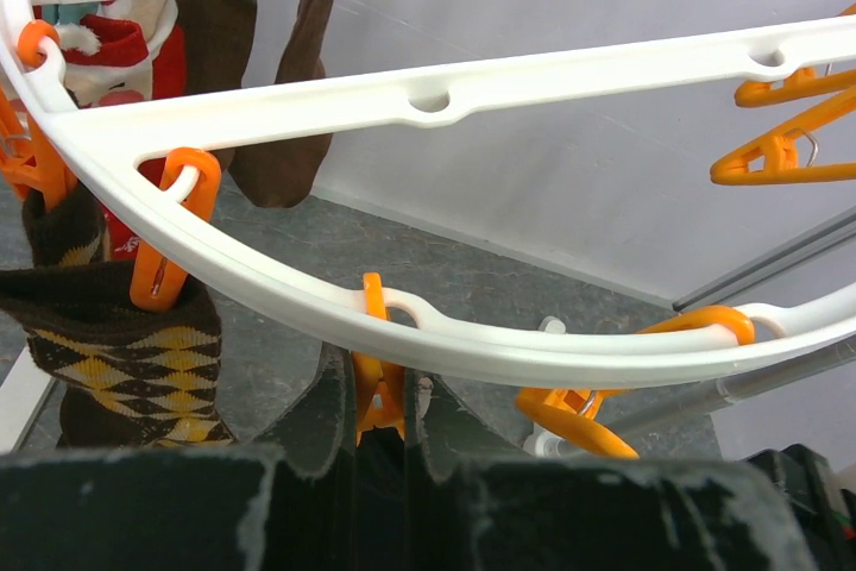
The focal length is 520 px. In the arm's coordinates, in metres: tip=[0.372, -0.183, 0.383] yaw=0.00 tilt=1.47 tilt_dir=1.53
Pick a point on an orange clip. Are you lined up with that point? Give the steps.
Orange clip: at (378, 374)
Spot straight below the gripper: (206, 527)
Offset right in the picture ≈ -0.013 m (as if seen from straight overhead; perspective puts the point's pixel right of the landing spot)
Offset up in the picture ≈ -0.020 m (as if seen from straight overhead; perspective puts the point's pixel above the landing spot)
Picture right, in the arm's axes = (cos(yaw), sin(yaw)) = (cos(0.00), sin(0.00)) = (1.000, 0.000)
Picture up, in the arm's axes = (-sin(yaw), cos(yaw)) = (0.000, 1.000)
Move = offset right × picture right + offset up × picture up = -0.013 × (1.000, 0.000) + (-0.020) × (0.000, 1.000) = (-0.013, -0.020) m
New position = tip + move = (0.372, -0.183) + (-0.013, -0.020) = (0.359, -0.203) m
Distance to move = √((-0.013)² + (-0.020)²) = 0.024 m
Lined up (within 0.02 m)? 0.024 ≥ 0.02, so no
